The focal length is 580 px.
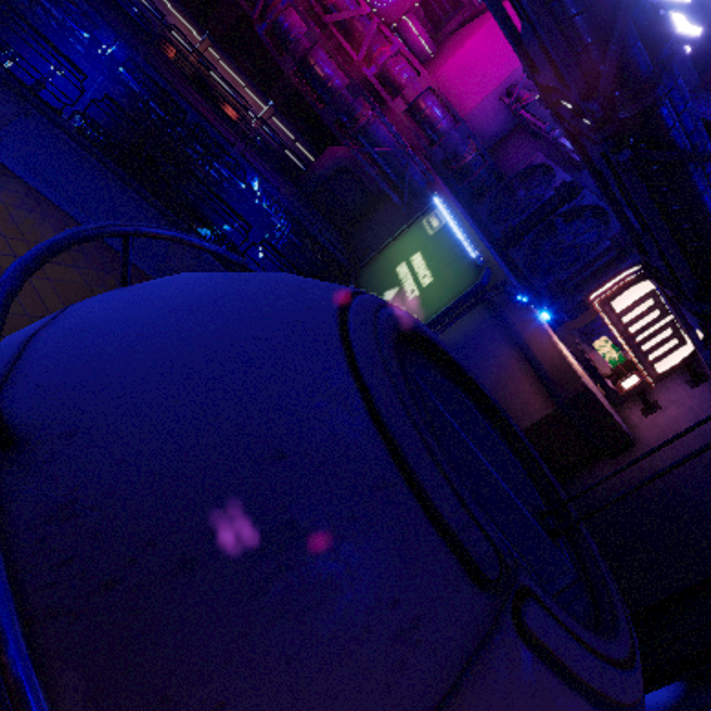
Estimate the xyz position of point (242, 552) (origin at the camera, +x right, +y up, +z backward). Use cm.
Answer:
(-60, -104, -297)

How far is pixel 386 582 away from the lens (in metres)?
3.09

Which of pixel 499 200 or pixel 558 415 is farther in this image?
pixel 499 200

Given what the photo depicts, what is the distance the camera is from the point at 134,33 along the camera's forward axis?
26652 millimetres

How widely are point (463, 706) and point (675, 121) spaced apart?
10050 millimetres

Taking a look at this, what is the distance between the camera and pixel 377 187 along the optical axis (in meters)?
33.9

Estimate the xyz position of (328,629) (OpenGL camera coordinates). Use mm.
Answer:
(-143, -1403, -2868)

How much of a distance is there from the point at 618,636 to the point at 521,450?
2.42m

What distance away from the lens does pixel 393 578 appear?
311 centimetres

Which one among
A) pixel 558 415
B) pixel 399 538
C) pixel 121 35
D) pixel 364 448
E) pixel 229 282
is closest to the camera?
pixel 399 538

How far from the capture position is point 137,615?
9.07 feet

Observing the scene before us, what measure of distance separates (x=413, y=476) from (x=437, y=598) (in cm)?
72

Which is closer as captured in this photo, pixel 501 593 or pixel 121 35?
pixel 501 593

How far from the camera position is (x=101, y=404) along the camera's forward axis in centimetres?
350

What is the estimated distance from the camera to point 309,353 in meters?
3.99

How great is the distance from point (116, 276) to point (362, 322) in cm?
913

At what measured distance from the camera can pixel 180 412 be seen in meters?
3.45

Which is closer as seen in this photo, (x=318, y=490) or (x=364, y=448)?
(x=318, y=490)

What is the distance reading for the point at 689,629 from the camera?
1461cm

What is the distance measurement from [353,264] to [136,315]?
28041 mm

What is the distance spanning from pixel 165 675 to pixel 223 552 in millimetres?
627

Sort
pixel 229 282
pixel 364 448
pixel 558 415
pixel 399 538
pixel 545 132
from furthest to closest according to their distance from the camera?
pixel 545 132
pixel 558 415
pixel 229 282
pixel 364 448
pixel 399 538

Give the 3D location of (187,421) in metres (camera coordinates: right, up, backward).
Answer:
(-1.00, -0.40, -3.41)
